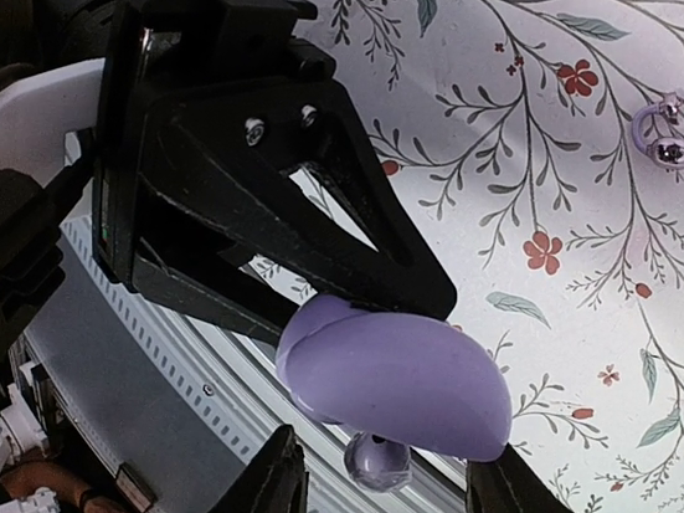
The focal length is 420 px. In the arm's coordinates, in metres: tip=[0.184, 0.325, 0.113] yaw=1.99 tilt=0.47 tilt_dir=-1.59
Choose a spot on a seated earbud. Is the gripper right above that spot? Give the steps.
Seated earbud: at (670, 153)
Where the gripper would land: (385, 442)
Gap right in the picture ≈ 0.075 m
Gap up in the picture ≈ 0.065 m
Picture right, in the arm's axes = (cos(yaw), sin(yaw)) = (cos(1.99), sin(1.99)) = (-0.407, 0.913)
Picture up, in the arm's axes = (-sin(yaw), cos(yaw)) = (-0.913, -0.407)
Move = gap right · picture right + gap up · picture up = 0.075 · (-0.407, 0.913) + 0.065 · (-0.913, -0.407) = (-0.090, 0.042) m
New position = tip + move = (0.184, 0.325) + (-0.090, 0.042) = (0.094, 0.367) m
Distance to move = √((-0.090)² + 0.042²) = 0.099 m
Lined up (within 0.02 m)? 0.099 ≥ 0.02, so no
